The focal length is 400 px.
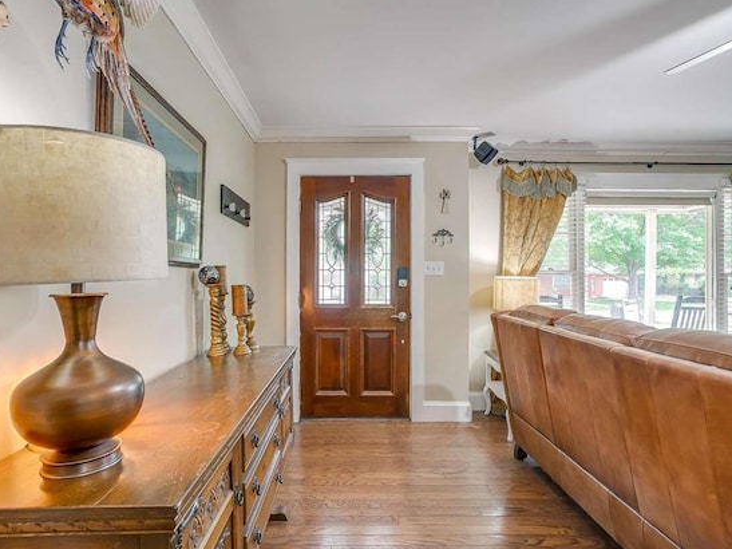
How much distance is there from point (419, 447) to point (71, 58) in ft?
8.93

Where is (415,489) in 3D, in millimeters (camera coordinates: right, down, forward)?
(275, 1201, 2222)

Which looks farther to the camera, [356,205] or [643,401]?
[356,205]

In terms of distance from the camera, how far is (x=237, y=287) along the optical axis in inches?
81.6

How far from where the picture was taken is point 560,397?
1924 mm

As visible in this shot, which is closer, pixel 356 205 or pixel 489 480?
pixel 489 480

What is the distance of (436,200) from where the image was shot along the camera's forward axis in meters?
3.29

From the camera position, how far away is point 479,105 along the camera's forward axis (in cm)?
284

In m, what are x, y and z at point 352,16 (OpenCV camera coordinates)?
(-0.06, -1.21, 1.87)

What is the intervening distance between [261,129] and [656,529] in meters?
3.31

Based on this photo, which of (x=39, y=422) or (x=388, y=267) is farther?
(x=388, y=267)

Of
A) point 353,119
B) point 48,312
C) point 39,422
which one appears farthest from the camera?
point 353,119

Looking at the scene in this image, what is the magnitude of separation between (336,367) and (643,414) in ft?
7.47

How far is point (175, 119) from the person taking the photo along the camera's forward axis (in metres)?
1.67

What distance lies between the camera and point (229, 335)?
8.21 ft

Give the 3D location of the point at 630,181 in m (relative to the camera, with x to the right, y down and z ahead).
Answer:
(2.49, -0.88, 3.80)

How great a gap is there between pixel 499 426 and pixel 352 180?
231 cm

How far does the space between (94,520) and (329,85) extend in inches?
97.8

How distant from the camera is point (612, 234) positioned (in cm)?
388

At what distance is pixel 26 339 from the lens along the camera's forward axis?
0.92m

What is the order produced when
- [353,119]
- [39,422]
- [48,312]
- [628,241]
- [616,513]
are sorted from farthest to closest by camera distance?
[628,241] > [353,119] > [616,513] > [48,312] > [39,422]

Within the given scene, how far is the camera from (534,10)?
182 centimetres

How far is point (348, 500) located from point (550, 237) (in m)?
2.83
